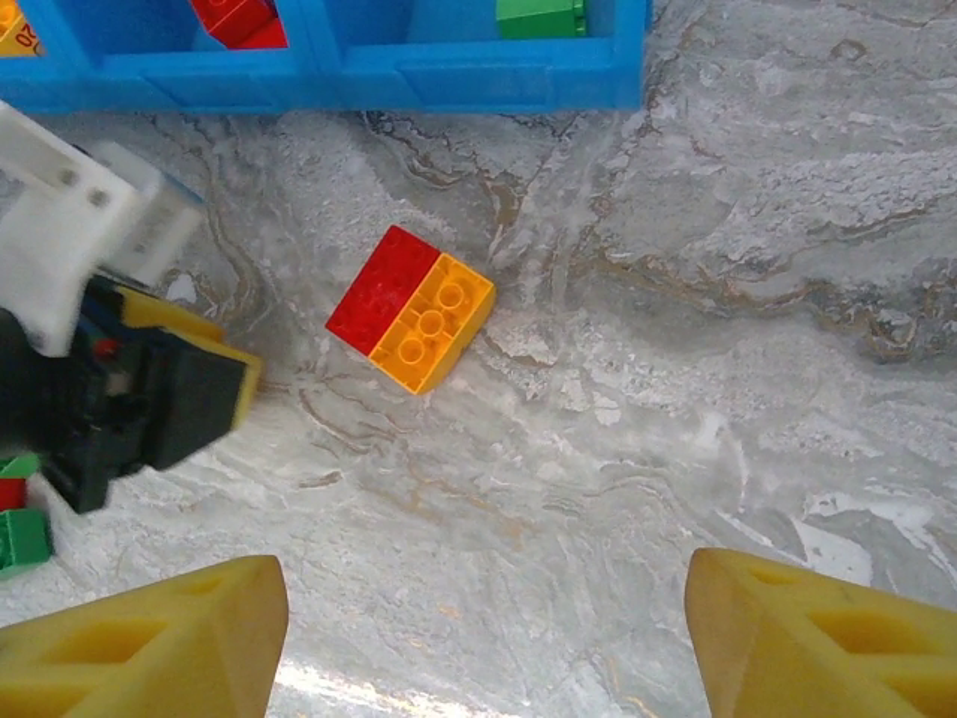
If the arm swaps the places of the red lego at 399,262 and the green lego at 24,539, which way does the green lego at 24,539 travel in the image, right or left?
Right.
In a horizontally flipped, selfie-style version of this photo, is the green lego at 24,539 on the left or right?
Right.
